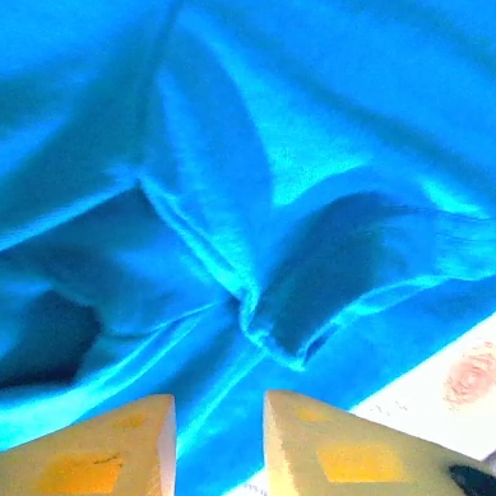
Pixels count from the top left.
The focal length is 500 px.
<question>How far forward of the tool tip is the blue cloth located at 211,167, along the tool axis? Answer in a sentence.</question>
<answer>Ignoring sideways offset, the blue cloth located at 211,167 is ahead of the fingertips along the gripper's pointing direction by 0.036 metres.</answer>
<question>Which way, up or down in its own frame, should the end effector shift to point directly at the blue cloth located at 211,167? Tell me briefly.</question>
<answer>It's up in the gripper's frame.</answer>
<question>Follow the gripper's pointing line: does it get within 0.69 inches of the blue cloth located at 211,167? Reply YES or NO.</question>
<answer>NO</answer>
